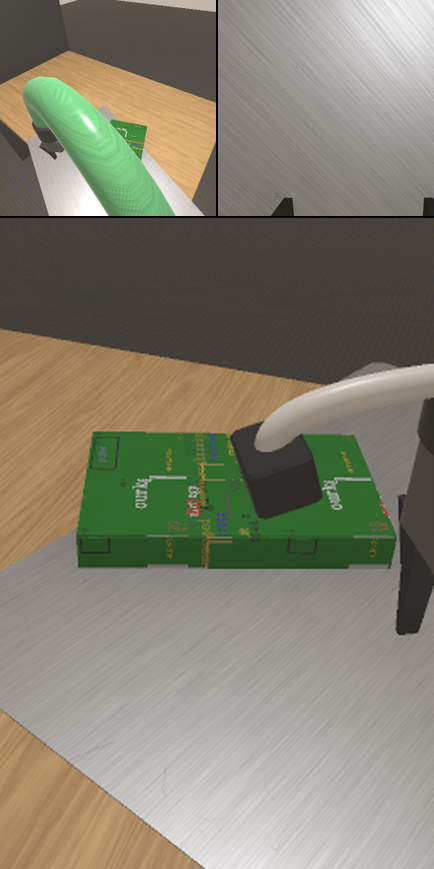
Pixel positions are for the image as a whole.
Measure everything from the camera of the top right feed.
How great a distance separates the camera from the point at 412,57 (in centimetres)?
13.4

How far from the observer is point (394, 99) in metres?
0.141

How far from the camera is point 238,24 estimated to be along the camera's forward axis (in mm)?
134

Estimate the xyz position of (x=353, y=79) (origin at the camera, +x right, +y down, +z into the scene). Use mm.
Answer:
(12, -13, 139)

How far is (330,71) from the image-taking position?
0.139 meters

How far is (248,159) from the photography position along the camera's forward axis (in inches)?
6.14

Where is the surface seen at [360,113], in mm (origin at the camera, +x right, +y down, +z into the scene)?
(16, 2, 144)

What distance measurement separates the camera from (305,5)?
130 millimetres

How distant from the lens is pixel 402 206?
16.0 centimetres

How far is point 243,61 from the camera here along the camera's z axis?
0.140m

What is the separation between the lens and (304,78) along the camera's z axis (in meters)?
0.140

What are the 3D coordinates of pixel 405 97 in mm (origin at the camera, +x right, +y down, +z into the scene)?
(36, -5, 140)

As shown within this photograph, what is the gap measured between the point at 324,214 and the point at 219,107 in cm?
7.5
